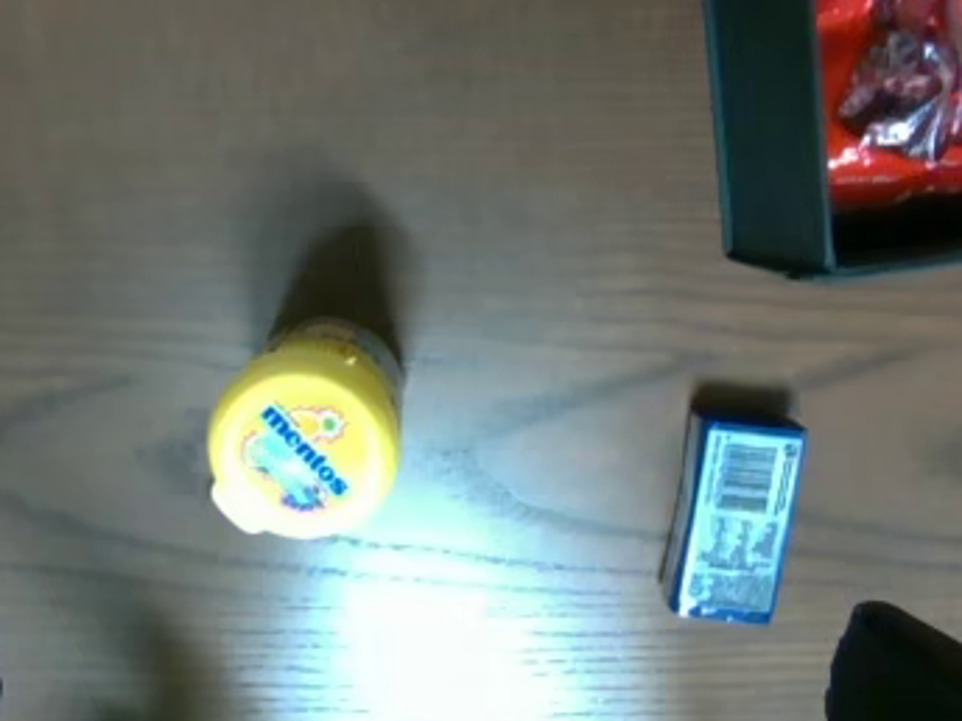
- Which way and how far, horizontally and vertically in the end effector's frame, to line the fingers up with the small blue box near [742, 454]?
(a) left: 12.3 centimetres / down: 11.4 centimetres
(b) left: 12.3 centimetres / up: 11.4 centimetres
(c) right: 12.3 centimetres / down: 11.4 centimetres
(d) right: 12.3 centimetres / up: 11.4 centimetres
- c
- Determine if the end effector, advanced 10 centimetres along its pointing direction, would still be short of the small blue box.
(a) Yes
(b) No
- a
